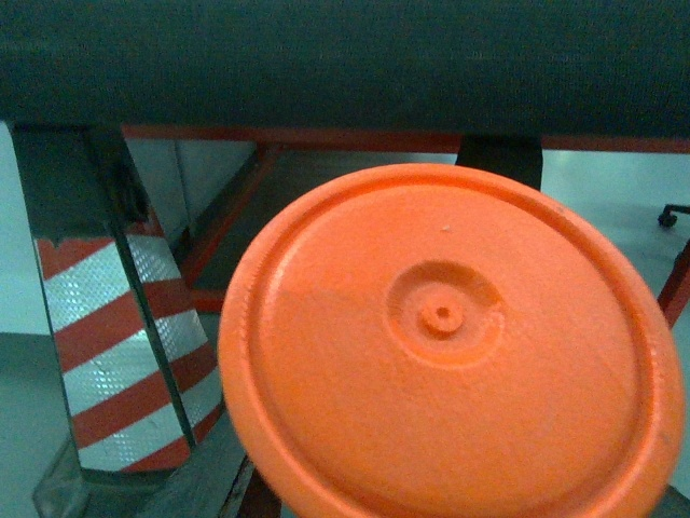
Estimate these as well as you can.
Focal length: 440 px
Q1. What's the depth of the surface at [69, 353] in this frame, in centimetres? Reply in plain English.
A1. Around 60.1 centimetres.

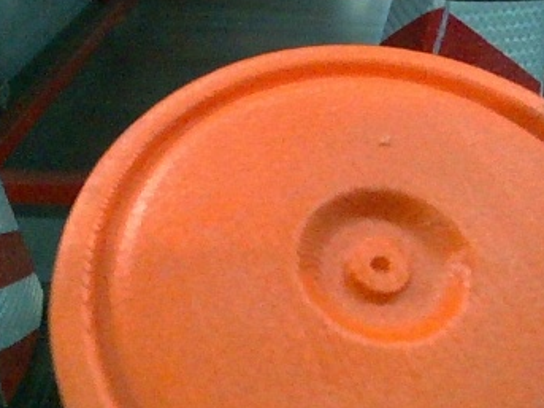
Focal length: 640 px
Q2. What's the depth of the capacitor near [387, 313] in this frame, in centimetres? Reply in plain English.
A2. Around 6.7 centimetres.

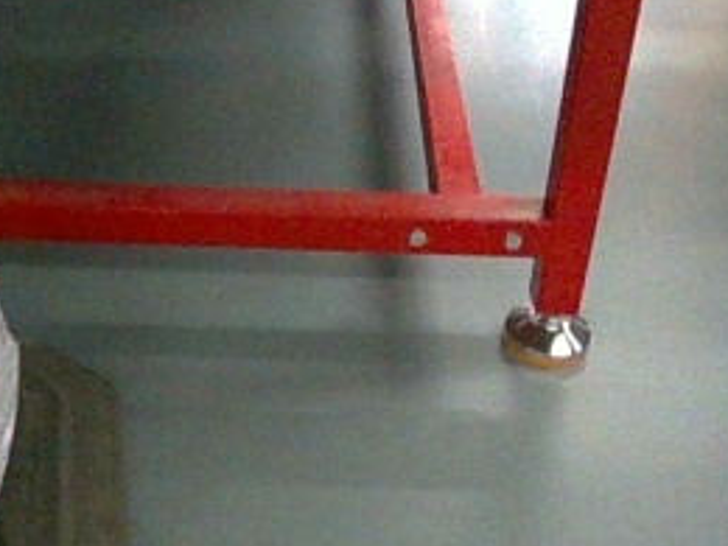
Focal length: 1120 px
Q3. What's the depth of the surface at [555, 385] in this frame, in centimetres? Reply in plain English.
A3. Around 101.7 centimetres.

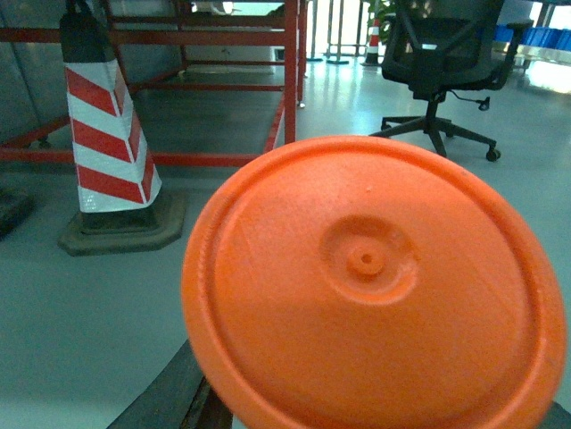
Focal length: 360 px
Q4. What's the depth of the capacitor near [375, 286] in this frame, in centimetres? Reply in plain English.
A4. Around 6.9 centimetres.

